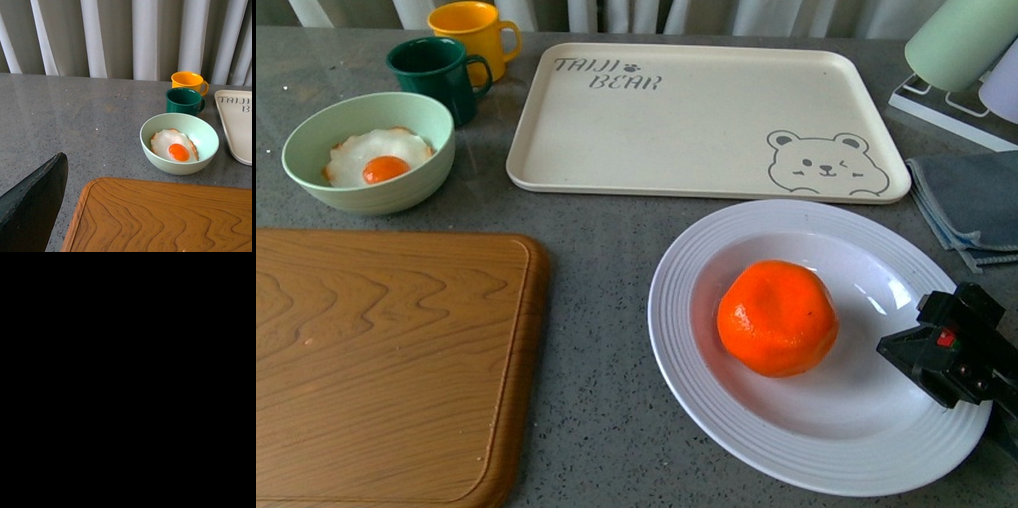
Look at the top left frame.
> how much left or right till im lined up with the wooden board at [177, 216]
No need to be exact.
4 cm right.
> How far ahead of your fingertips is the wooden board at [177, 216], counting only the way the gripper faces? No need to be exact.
Approx. 13 cm.
